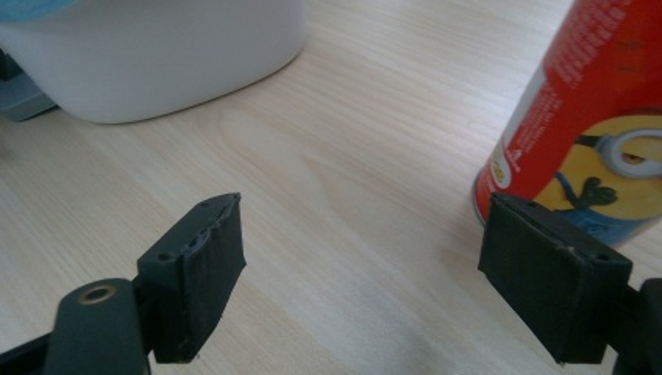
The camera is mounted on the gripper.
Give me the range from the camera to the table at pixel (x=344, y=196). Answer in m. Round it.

0.18 m

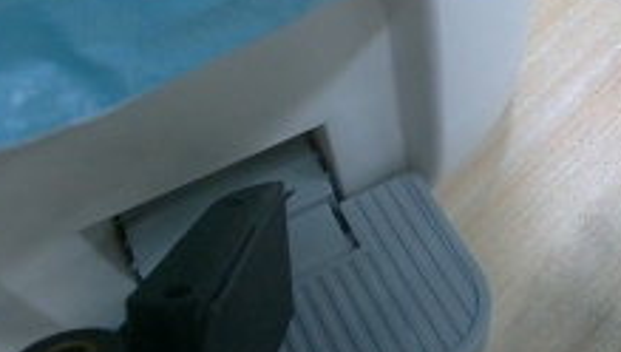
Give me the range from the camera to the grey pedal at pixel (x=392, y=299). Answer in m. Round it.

0.11 m

